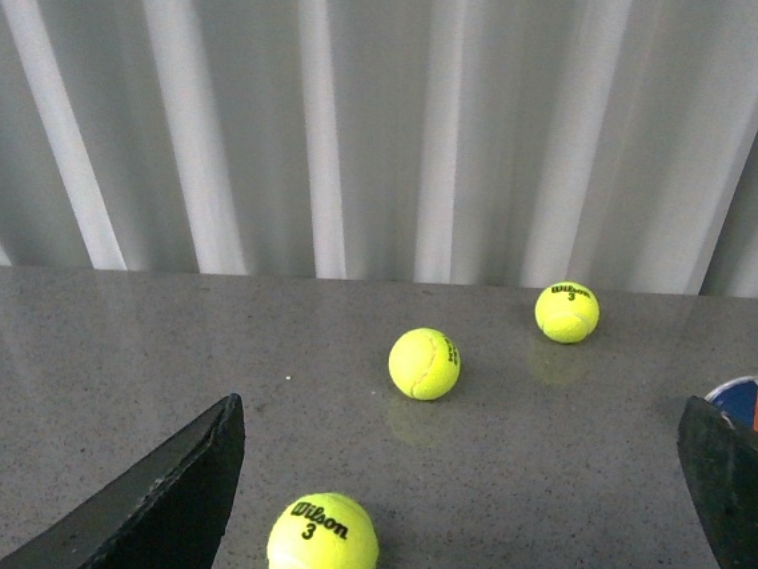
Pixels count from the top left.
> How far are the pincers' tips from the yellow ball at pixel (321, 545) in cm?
About 24.8 cm
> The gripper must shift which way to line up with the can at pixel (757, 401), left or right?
Right
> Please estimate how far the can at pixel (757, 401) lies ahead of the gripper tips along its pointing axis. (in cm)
About 18.7 cm
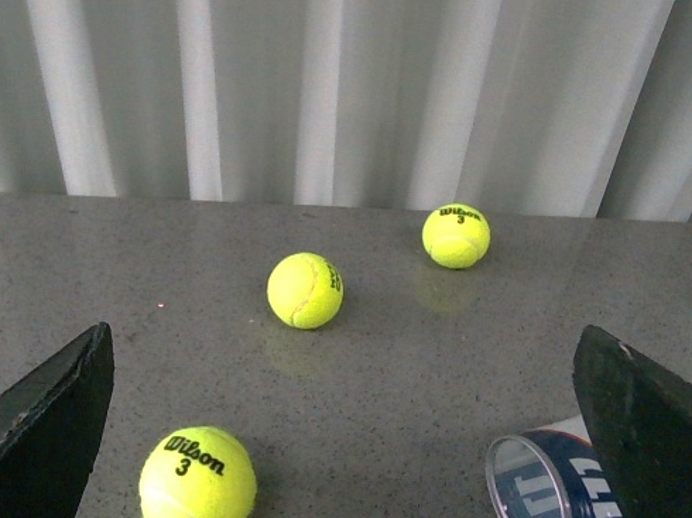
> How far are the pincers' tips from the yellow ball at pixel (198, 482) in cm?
About 24.8 cm
